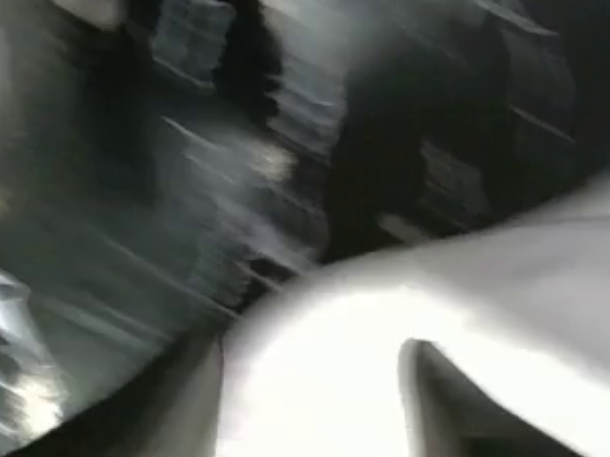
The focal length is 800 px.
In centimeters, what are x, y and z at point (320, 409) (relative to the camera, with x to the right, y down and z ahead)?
(0.4, 4.7, 20.6)

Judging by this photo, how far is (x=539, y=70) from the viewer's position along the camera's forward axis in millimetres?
171

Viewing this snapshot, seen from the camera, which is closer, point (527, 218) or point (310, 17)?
point (310, 17)

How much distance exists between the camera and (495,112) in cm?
17.5

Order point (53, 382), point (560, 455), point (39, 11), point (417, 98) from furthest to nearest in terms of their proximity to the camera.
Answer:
point (53, 382) → point (417, 98) → point (39, 11) → point (560, 455)

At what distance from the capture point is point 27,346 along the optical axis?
184 millimetres

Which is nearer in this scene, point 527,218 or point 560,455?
point 560,455

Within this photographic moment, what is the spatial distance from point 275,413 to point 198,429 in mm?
84

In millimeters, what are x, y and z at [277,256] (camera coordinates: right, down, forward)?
(-6, 7, 185)

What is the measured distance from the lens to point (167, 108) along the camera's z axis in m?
0.16

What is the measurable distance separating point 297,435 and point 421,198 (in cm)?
7.4

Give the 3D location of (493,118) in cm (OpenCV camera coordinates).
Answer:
(4.2, -2.4, 17.6)

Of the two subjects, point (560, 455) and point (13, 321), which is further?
point (13, 321)

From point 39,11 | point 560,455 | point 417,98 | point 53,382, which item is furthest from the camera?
point 53,382

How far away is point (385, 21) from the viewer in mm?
158

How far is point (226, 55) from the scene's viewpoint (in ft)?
0.51

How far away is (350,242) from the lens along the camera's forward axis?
0.19 meters

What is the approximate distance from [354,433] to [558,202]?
0.267 ft

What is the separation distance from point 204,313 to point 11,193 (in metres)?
0.05

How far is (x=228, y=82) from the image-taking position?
159 mm

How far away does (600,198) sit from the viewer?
194mm

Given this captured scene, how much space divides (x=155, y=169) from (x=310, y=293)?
1.95 inches

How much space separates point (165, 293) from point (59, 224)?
0.03 metres
